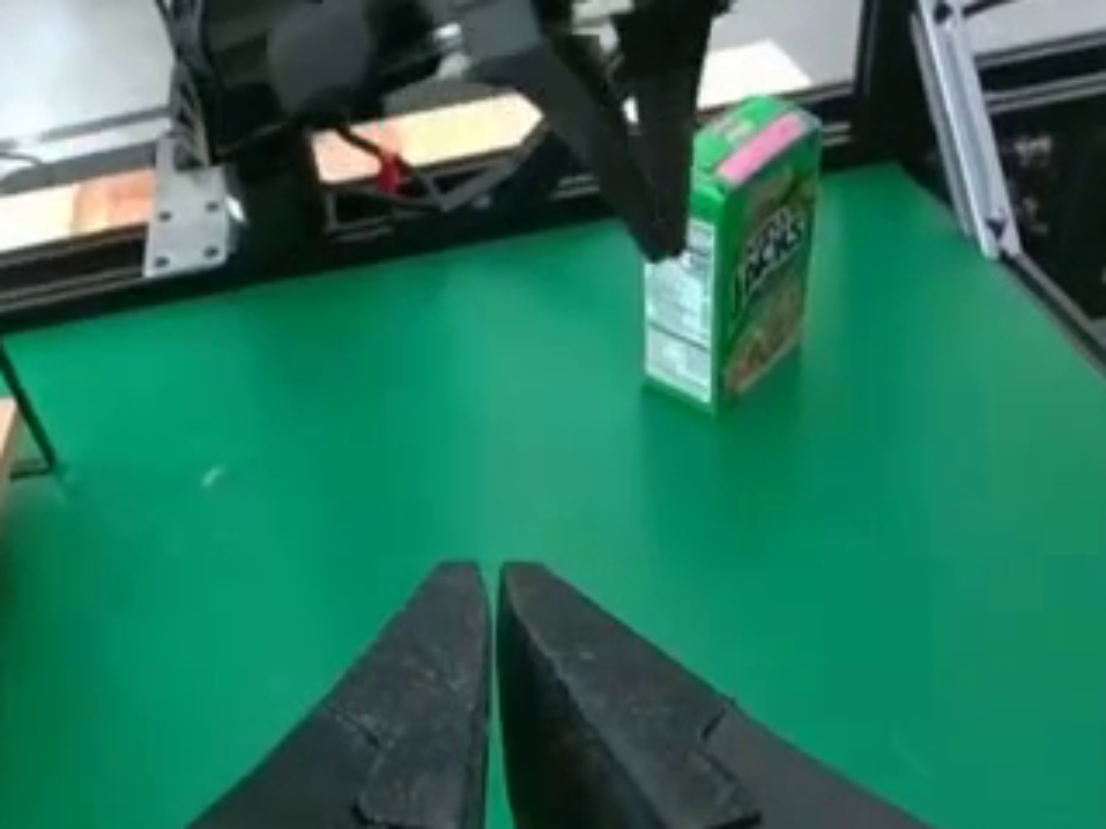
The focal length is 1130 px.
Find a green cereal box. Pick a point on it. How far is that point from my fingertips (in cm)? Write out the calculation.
Where the fingertips would meet: pixel (492, 609), depth ≈ 11.0 cm
Green cereal box: pixel (729, 286), depth ≈ 47.6 cm
Forward = object depth − fingertip depth = 47.6 − 11.0 = 36.6 cm
Right of the fingertips ≈ 13.5 cm
Down from the fingertips ≈ -7.3 cm
Straight-line distance = √(forward² + right² + down²) = √(36.6² + 13.5² + (-7.3)²) = 39.7 cm
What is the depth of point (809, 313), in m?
0.568
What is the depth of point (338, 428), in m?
0.558
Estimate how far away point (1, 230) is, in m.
0.737
